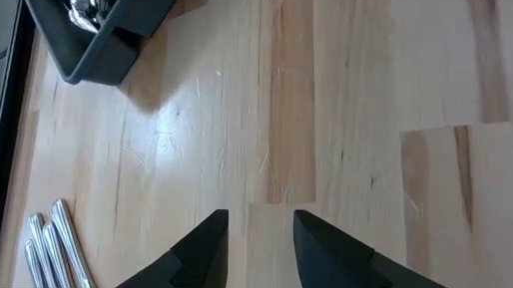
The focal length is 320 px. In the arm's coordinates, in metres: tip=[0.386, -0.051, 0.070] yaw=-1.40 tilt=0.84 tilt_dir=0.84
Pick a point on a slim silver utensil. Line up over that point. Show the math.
Slim silver utensil: at (50, 238)
Spot straight below the gripper: (336, 236)
Error right in the image: about -0.282 m
Error up in the image: about 0.009 m
Image right, in the arm's axes = (cos(yaw), sin(yaw)) = (cos(-1.40), sin(-1.40)) = (0.170, -0.985)
Image up, in the arm's axes = (-sin(yaw), cos(yaw)) = (0.985, 0.170)
Move = error right * image right + error up * image up = -0.282 * (0.170, -0.985) + 0.009 * (0.985, 0.170) = (-0.039, 0.279) m
Target = tip + move = (0.386, -0.051) + (-0.039, 0.279) = (0.347, 0.228) m
Length of the move = sqrt((-0.039)^2 + 0.279^2) = 0.282 m
Lined up before the move (within 0.02 m)? 0.282 >= 0.02, so no
